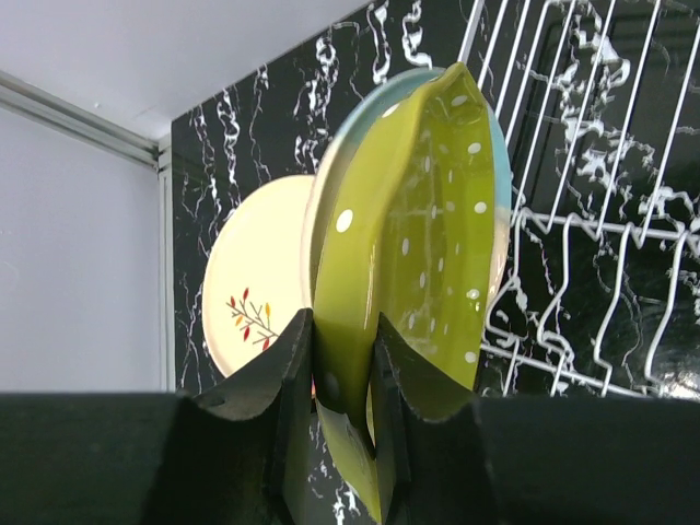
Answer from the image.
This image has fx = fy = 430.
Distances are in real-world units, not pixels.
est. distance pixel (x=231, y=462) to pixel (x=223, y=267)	16.2 inches
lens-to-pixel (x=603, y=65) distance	13.5 inches
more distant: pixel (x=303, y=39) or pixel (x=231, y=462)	pixel (x=303, y=39)
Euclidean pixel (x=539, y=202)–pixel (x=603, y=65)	4.9 inches
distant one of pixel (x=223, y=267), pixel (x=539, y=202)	pixel (x=223, y=267)
